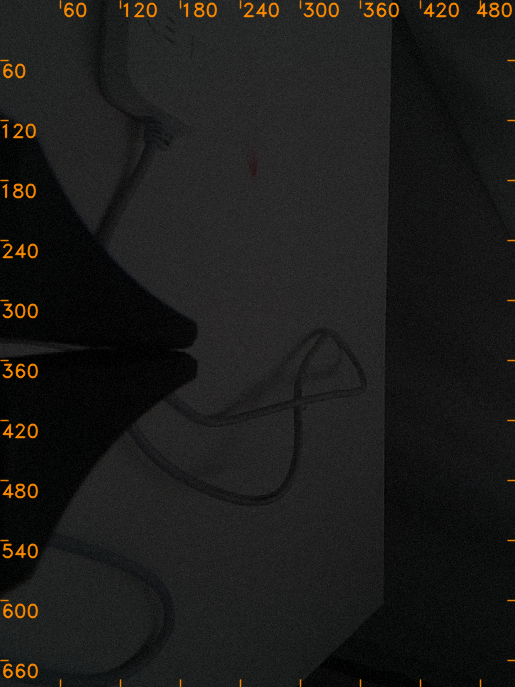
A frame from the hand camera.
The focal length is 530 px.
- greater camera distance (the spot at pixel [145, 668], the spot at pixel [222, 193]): The spot at pixel [222, 193].
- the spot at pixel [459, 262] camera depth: 89.3 cm.
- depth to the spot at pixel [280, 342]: 47.6 cm.
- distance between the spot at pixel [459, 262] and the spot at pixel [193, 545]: 68.5 cm.
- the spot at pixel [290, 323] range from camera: 48.9 cm.
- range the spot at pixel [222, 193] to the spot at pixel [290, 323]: 13.6 cm.
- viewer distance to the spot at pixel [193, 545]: 38.7 cm.
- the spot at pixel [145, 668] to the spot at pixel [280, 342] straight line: 26.3 cm.
